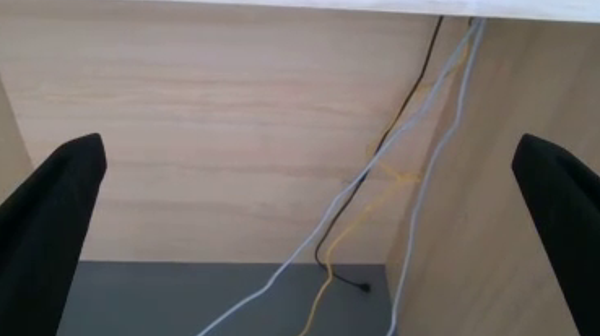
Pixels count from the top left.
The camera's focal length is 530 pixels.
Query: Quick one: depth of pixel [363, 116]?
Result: The distance from the camera to pixel [363, 116] is 920 millimetres.
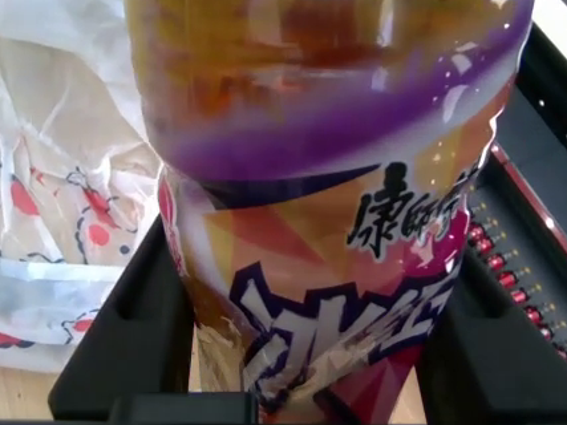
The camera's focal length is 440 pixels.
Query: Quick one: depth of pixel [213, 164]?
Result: The distance from the camera to pixel [213, 164] is 62 millimetres.
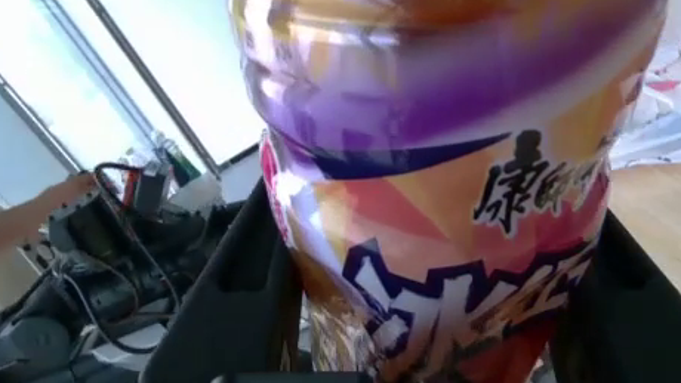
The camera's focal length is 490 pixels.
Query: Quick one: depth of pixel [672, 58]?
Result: The distance from the camera to pixel [672, 58] is 412 millimetres.
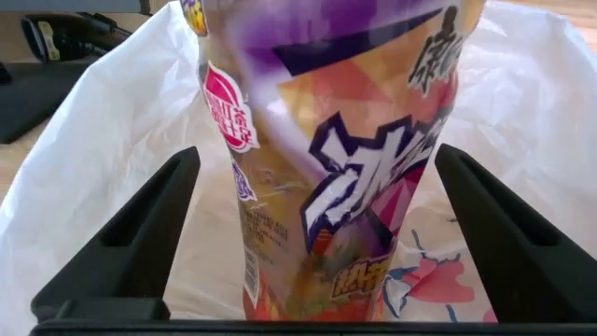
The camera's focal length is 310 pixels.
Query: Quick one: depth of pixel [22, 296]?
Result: The distance from the camera to pixel [22, 296] is 83 millimetres.
